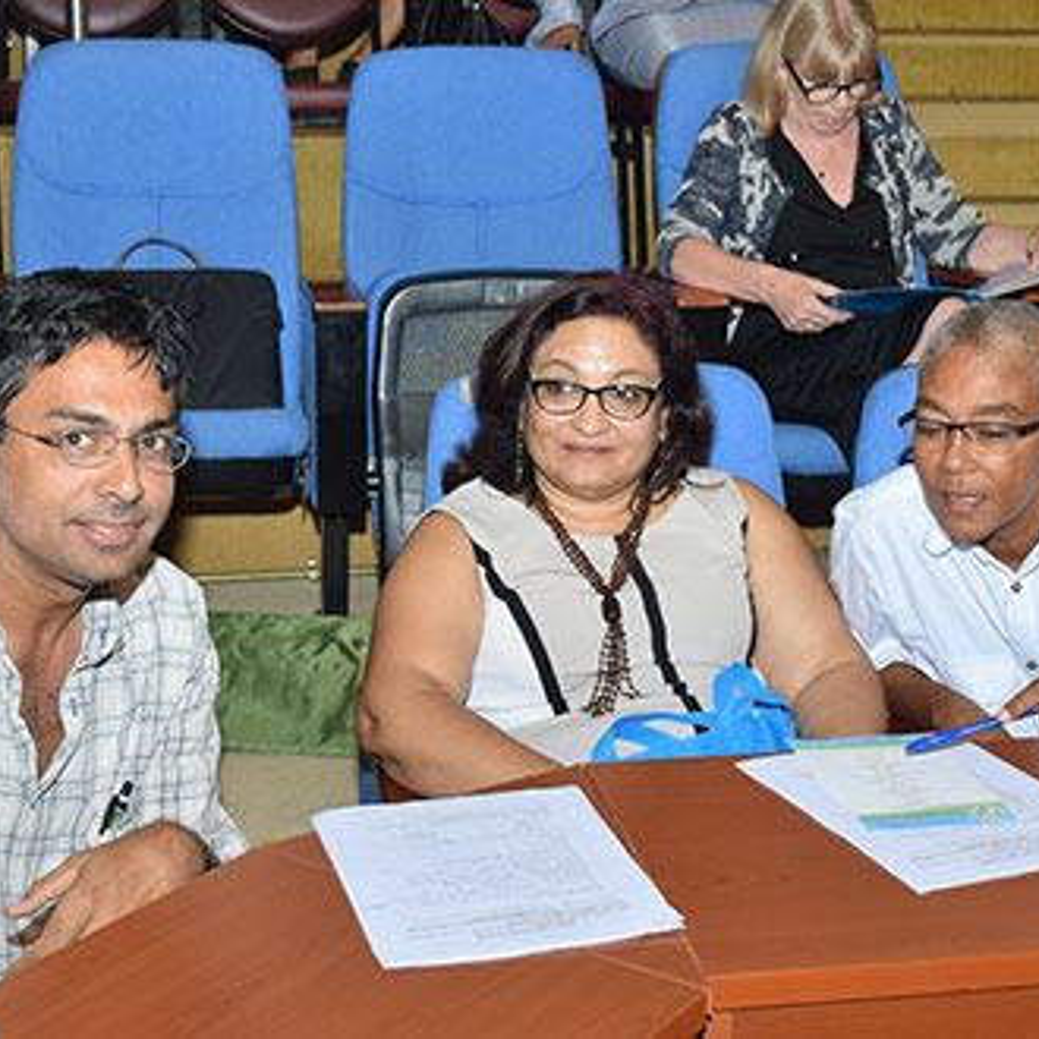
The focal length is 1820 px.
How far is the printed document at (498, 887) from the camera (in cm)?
145.3
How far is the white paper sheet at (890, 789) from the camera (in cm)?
167.5
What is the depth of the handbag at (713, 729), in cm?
186.6
